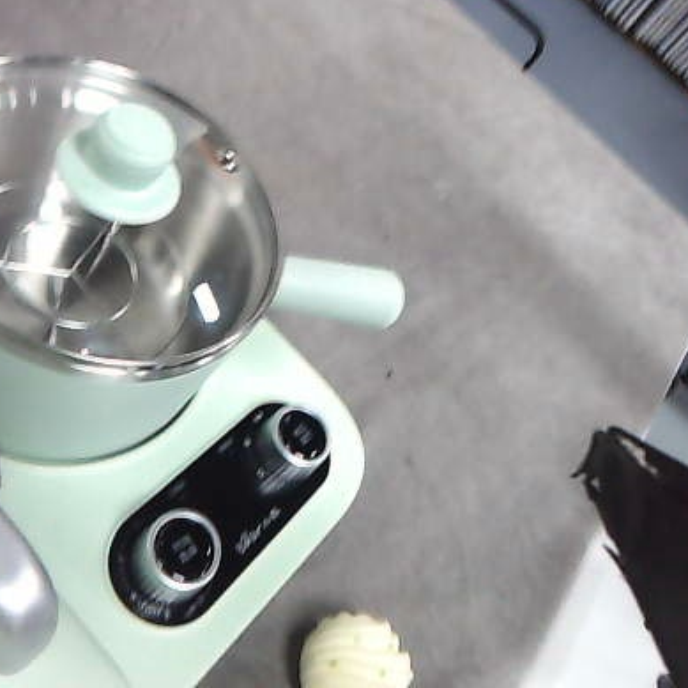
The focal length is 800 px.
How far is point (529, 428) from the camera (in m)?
0.575
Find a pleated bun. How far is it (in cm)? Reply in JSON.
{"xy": [356, 651], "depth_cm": 38.9}
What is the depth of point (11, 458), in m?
0.342
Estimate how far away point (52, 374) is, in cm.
28.8
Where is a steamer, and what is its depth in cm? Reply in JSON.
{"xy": [80, 255], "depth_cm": 35.6}
